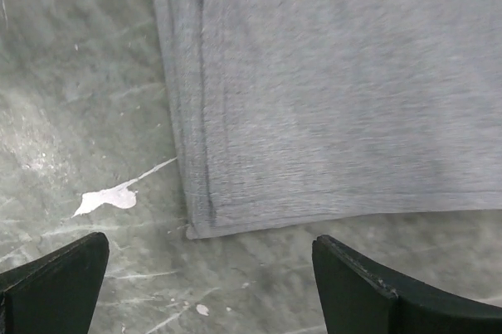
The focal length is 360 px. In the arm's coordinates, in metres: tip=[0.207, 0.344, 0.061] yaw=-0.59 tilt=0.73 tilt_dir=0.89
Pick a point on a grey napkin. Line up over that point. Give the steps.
Grey napkin: at (363, 107)
Going straight down, the gripper lands at: (206, 218)
Offset right in the image ≈ 0.086 m
Offset up in the image ≈ 0.060 m
Image right, in the arm's axes = (cos(yaw), sin(yaw)) = (cos(-0.59), sin(-0.59)) = (0.831, -0.556)
Image up, in the arm's axes = (-sin(yaw), cos(yaw)) = (0.556, 0.831)
Move = offset right × image right + offset up × image up = 0.086 × (0.831, -0.556) + 0.060 × (0.556, 0.831) = (0.105, 0.002) m
Goal = tip + move = (0.207, 0.344) + (0.105, 0.002) = (0.312, 0.346) m
Distance to move = √(0.105² + 0.002²) = 0.105 m
Lined up before the move (within 0.02 m)? 0.105 ≥ 0.02, so no
